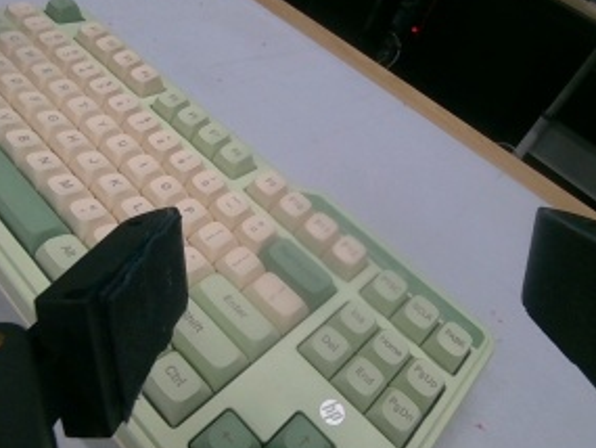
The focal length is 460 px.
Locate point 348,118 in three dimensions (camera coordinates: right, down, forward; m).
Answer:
(0.046, -0.095, 0.407)

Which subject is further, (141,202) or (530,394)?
(530,394)

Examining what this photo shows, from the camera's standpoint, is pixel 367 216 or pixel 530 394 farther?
pixel 367 216

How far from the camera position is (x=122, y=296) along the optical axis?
0.071 m

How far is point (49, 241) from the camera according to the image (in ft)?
0.624

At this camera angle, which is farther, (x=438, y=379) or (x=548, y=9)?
(x=548, y=9)

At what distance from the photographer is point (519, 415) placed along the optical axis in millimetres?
235

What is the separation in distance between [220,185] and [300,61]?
272 mm

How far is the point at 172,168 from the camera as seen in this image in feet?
0.789

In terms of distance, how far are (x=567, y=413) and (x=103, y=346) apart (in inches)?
10.53

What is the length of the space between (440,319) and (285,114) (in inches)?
8.79

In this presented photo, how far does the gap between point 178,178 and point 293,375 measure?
11.7cm

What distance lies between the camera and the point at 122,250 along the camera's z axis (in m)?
0.080

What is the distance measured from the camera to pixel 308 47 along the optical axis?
0.494 meters

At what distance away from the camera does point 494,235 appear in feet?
1.136

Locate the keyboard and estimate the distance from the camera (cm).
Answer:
(84, 126), 24.7 cm

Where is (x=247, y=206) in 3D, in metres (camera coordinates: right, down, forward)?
(-0.025, -0.009, 0.232)

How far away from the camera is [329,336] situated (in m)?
0.194
